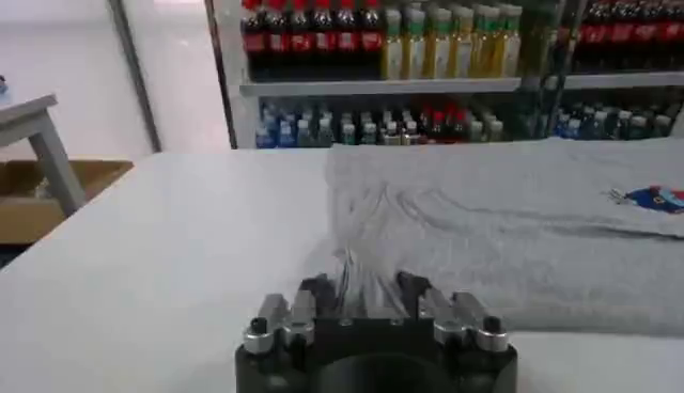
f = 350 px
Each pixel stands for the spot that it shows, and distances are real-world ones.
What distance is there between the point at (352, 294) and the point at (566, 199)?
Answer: 0.237 m
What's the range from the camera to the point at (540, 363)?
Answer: 0.177 m
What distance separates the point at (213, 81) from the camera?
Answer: 1.720 m
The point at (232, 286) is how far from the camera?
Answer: 0.231 m
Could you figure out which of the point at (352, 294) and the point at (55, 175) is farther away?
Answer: the point at (55, 175)
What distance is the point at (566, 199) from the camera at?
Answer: 0.321 m
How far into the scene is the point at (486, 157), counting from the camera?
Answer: 0.406 m
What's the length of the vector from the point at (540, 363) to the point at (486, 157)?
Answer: 0.272 m
